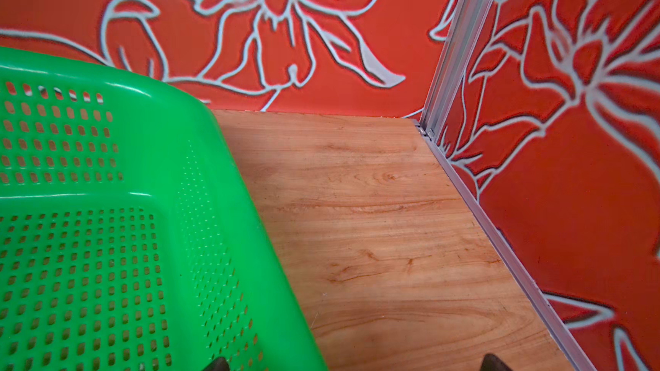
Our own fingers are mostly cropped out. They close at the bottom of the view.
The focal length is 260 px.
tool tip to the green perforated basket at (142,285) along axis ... 8.9 cm
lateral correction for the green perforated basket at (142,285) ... left
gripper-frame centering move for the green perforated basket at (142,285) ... 16.1 cm left / 3.7 cm down
